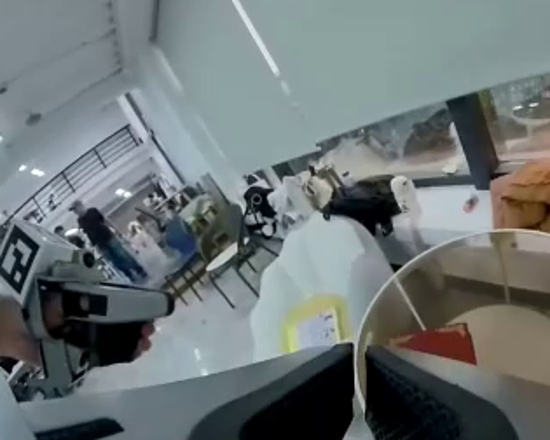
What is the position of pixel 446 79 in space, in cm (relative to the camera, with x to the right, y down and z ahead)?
(49.9, -44.8, 63.8)

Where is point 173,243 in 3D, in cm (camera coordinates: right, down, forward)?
(-112.2, 25.4, 300.9)

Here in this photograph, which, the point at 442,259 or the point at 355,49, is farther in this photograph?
the point at 355,49

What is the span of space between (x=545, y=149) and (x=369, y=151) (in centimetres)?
105.6

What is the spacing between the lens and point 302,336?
1100 millimetres

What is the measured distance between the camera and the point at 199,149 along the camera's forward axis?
9.705 ft

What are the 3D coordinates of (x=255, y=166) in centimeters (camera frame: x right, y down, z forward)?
(-18.4, -48.2, 245.8)

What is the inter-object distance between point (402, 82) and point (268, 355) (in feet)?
4.206

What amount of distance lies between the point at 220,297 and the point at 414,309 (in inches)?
83.11

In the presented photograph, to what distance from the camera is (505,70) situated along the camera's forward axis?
1.543ft

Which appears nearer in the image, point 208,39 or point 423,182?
point 423,182

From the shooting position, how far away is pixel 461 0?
1.506 ft

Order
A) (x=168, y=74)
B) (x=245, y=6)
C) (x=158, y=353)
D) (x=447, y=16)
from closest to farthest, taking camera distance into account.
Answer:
(x=447, y=16), (x=245, y=6), (x=158, y=353), (x=168, y=74)

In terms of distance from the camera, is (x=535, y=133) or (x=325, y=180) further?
(x=325, y=180)

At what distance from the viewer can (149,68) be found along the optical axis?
2.709m

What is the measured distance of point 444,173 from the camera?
991 mm

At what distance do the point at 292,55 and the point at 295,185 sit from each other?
0.716 meters

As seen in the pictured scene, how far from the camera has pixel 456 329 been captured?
38.8 centimetres

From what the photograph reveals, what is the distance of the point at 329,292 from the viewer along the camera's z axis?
1.224 metres

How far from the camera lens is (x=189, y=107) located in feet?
9.377

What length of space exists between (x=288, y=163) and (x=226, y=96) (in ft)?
2.421

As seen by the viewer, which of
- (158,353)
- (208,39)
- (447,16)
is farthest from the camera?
(158,353)

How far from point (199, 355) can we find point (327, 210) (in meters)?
1.610
